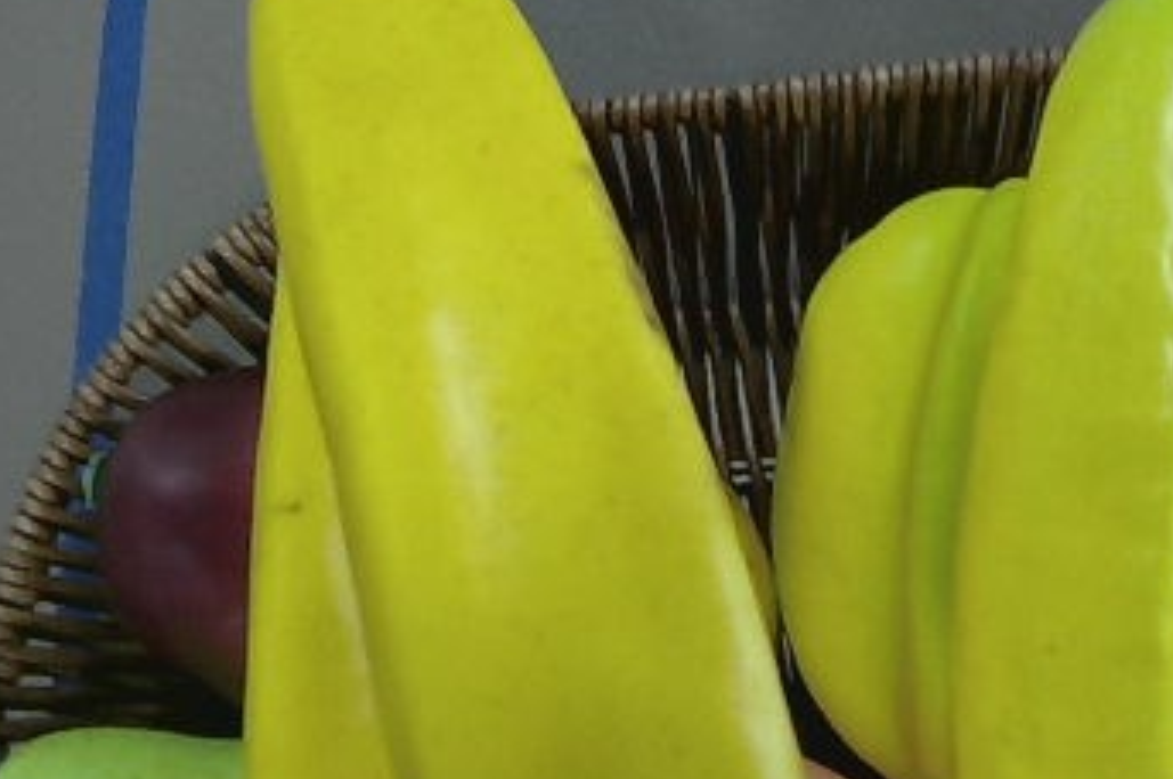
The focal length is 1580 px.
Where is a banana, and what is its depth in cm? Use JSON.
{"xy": [565, 647], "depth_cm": 11.7}
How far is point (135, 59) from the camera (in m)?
0.36
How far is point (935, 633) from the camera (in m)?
0.24
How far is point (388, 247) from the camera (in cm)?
13.3
